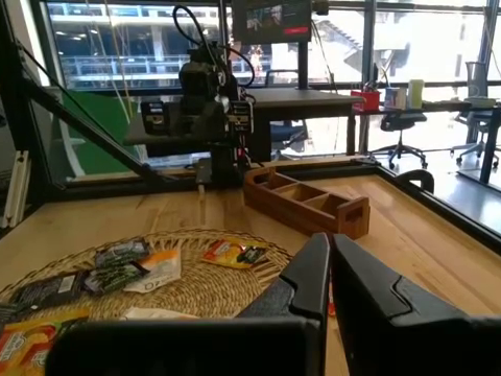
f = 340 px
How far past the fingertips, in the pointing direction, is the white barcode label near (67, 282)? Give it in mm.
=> About 246 mm
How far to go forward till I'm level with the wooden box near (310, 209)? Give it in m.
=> About 0.377 m
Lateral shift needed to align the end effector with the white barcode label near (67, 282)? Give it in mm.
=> Left 292 mm
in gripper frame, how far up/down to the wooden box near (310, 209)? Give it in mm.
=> Down 153 mm
